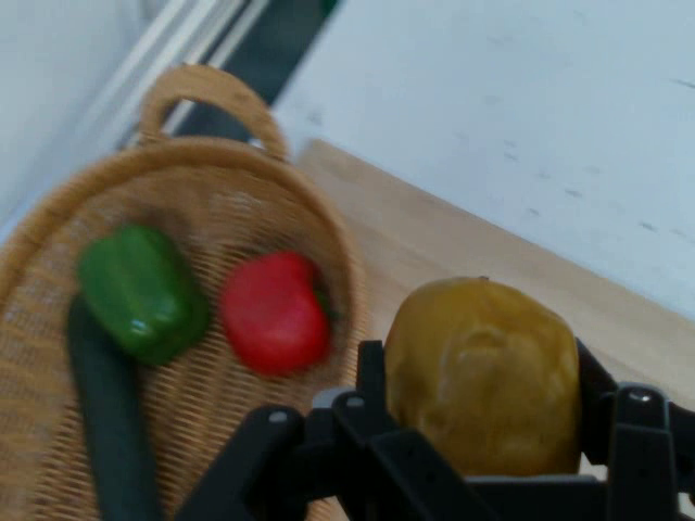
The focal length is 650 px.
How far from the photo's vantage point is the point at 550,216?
46.8 cm

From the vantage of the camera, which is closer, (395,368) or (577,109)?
(395,368)

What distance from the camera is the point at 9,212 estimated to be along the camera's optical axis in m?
0.585

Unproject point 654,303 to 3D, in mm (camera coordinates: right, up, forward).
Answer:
(193, -28, 419)

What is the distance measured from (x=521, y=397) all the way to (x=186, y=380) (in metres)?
0.353

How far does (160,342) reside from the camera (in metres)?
0.436

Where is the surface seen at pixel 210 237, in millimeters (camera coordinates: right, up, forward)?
(-105, 17, 498)

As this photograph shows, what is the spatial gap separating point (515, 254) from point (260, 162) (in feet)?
0.605

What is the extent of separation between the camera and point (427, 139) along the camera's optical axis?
0.518 meters

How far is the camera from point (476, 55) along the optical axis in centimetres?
54.4

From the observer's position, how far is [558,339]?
15.8 cm

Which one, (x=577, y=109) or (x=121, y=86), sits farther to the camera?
(x=121, y=86)

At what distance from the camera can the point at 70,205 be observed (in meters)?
0.479

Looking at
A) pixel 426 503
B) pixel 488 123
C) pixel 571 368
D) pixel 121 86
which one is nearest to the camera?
pixel 426 503

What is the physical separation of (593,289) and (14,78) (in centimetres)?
51.9

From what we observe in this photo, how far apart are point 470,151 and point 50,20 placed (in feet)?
1.323

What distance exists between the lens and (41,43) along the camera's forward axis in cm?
60.5

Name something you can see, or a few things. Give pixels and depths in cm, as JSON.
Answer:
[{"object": "red pepper", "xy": [274, 310], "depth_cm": 39.2}, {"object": "green pepper", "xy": [142, 291], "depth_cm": 43.4}, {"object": "wicker basket", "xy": [207, 91], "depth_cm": 41.3}, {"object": "yellow-brown potato", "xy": [483, 375], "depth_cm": 14.9}, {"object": "dark green cucumber", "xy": [103, 424], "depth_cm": 42.8}]
